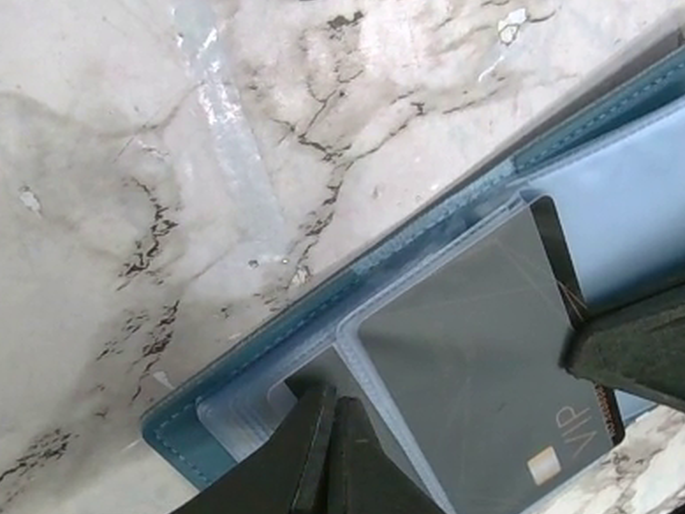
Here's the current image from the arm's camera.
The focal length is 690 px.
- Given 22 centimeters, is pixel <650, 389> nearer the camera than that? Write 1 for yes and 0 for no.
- 1
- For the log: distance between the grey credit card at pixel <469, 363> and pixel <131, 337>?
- roughly 7.7 centimeters
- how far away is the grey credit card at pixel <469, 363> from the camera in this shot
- roughly 16.2 centimeters
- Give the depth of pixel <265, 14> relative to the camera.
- roughly 12.4 centimeters
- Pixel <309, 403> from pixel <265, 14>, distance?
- roughly 7.1 centimeters
